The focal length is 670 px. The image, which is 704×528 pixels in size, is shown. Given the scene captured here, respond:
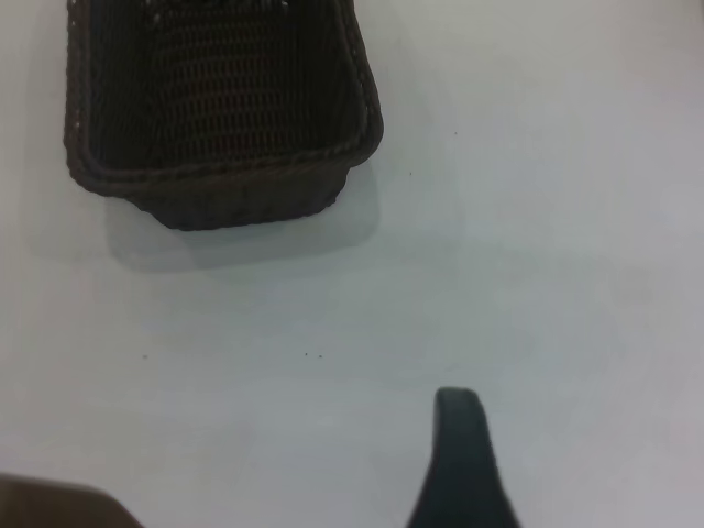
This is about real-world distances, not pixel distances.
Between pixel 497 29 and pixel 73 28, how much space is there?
0.387 meters

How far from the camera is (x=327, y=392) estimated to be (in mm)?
451

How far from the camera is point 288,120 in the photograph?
1.774 feet

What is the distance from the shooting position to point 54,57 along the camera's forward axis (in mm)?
591

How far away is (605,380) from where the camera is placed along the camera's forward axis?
1.535 feet

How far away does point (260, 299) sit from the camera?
0.484 meters

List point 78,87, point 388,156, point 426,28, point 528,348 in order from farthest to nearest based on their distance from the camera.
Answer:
point 426,28
point 388,156
point 528,348
point 78,87

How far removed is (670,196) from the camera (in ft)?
1.814

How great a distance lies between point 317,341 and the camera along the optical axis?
0.469 metres

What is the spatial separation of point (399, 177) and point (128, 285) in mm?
228

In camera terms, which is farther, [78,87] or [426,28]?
[426,28]

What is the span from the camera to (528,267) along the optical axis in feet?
1.674

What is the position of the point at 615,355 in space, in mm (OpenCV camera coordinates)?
(191, 61, 477)

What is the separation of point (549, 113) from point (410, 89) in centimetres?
12.3

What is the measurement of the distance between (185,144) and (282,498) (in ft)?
0.906

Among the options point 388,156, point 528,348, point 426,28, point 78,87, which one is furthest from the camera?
point 426,28

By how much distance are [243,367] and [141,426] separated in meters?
0.074

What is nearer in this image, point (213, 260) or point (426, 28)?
point (213, 260)

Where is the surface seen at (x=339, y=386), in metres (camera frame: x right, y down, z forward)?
(-0.005, 0.080, 0.454)

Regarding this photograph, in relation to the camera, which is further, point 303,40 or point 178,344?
point 303,40

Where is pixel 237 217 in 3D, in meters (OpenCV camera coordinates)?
(-0.078, -0.038, 0.480)

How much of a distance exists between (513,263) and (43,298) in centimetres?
34.3

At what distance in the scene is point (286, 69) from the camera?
564 millimetres
